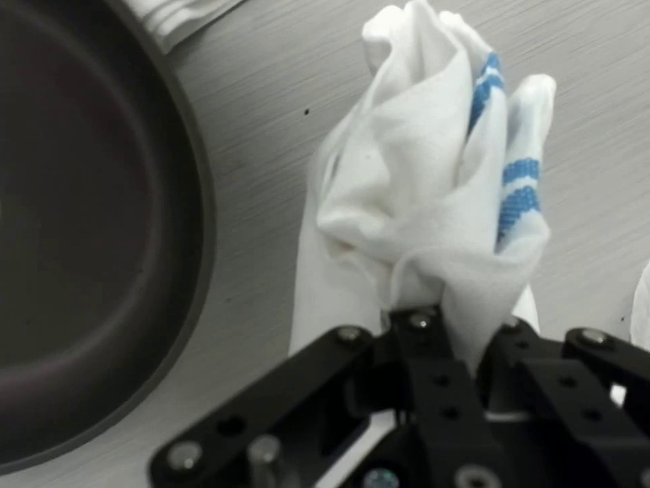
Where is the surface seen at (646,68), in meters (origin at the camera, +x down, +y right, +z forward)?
(-0.120, 0.221, 0.335)

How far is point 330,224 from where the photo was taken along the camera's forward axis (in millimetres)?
150

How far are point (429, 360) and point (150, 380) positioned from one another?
0.231 metres

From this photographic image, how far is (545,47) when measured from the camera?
322 millimetres

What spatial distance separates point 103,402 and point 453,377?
10.61 inches

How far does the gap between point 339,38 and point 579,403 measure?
265 mm

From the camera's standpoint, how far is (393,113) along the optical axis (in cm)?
15.0

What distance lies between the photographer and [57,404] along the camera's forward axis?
0.318 m

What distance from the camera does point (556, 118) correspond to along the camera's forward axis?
0.335 m

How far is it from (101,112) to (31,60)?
0.143ft

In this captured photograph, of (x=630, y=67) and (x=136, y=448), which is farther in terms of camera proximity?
(x=136, y=448)

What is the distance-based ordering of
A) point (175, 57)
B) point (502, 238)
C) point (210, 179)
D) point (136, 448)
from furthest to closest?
1. point (136, 448)
2. point (175, 57)
3. point (210, 179)
4. point (502, 238)

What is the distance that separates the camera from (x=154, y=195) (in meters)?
0.313

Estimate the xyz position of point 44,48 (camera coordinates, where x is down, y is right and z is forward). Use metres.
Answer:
(-0.109, -0.156, 0.282)

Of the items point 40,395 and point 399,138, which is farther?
point 40,395

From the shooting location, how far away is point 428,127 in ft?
0.481

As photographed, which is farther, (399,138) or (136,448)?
(136,448)

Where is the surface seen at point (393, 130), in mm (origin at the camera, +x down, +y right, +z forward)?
(-34, 21, 149)

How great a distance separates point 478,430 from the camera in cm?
8.3

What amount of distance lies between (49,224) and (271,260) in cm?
13.8

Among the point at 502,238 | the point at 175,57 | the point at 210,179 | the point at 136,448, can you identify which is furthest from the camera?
the point at 136,448

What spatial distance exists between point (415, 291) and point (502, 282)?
2.4cm

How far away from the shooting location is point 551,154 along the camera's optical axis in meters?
0.342
